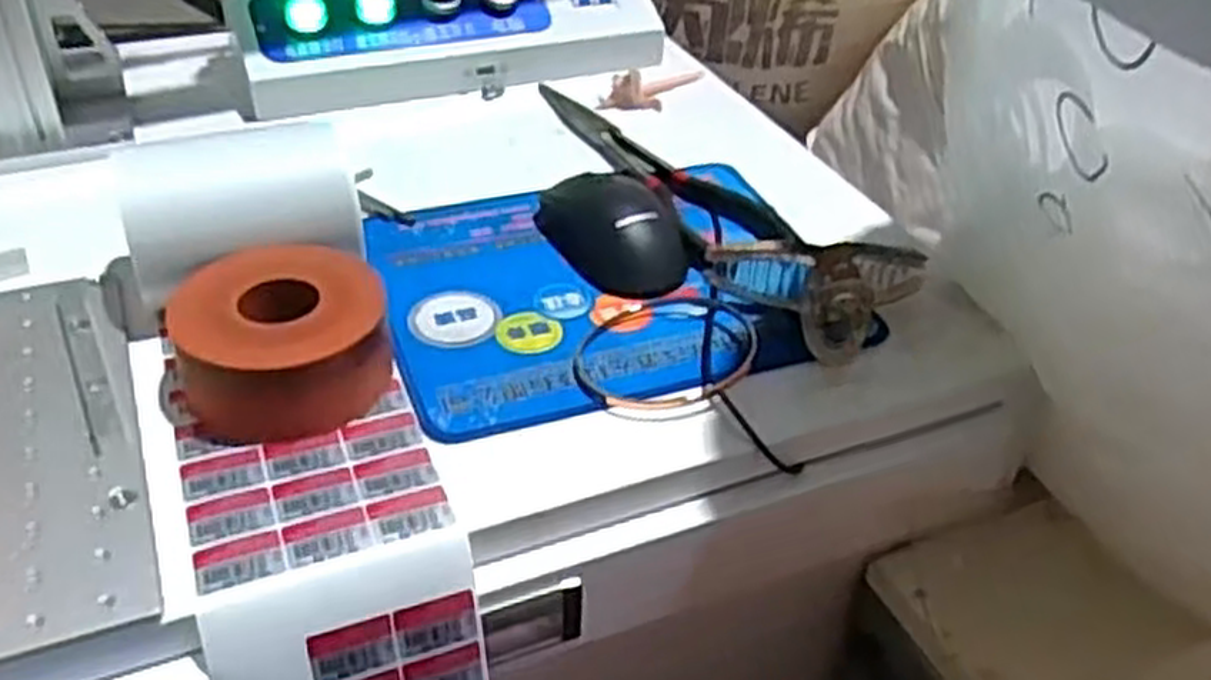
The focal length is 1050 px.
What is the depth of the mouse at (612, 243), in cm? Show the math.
Opposite edges: (535, 226), (682, 226)
Actual size ≈ 8.6 cm
Size in pixels = 682 - 535 = 147 px
Depth = focal length · actual size / size in pixels = 1050 · 8.6 / 147 = 61.4 cm
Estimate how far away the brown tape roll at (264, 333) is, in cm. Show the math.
Opposite edges: (169, 343), (390, 343)
Actual size ≈ 10.6 cm
Size in pixels = 390 - 169 = 221 px
Depth = focal length · actual size / size in pixels = 1050 · 10.6 / 221 = 50.4 cm
